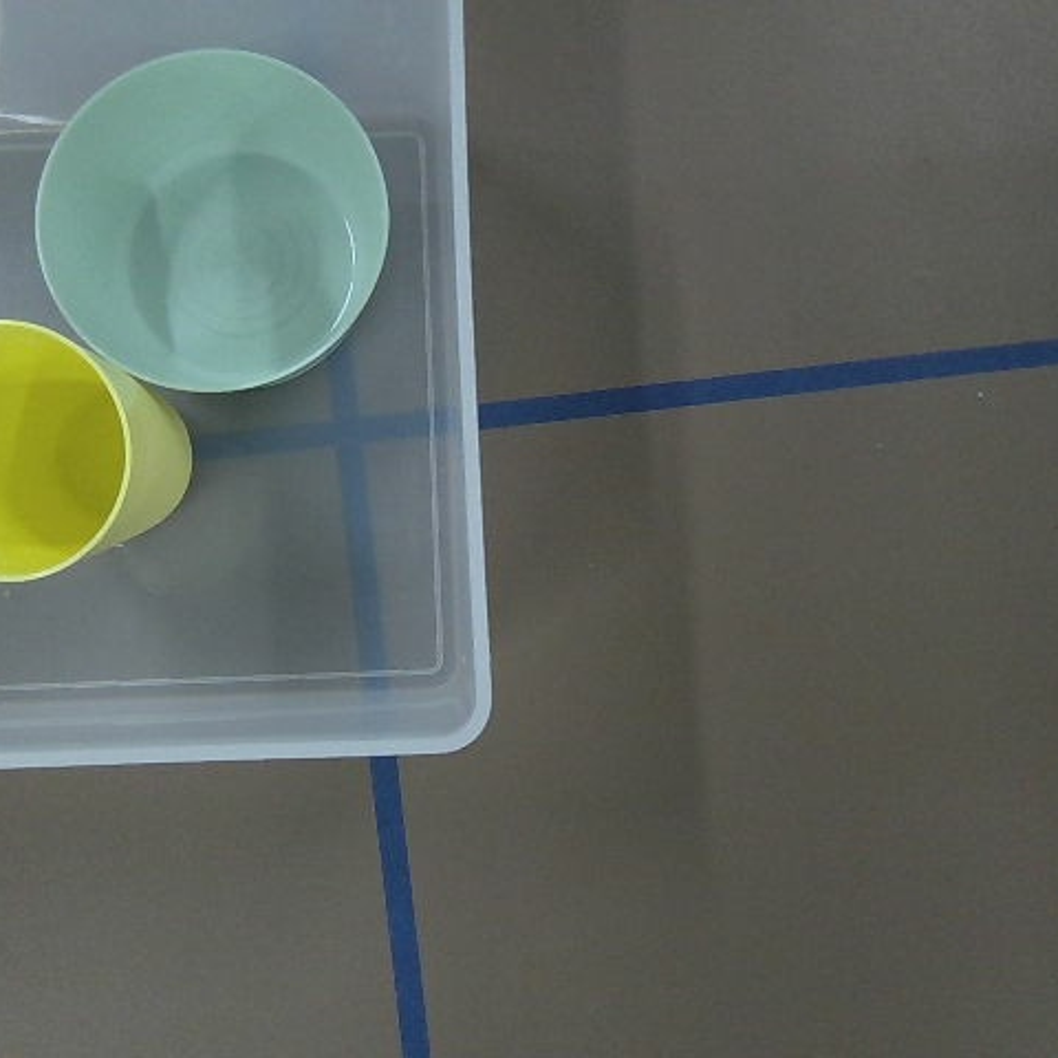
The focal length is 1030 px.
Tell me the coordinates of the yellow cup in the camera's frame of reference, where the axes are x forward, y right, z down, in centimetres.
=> (37.0, -16.4, -2.8)
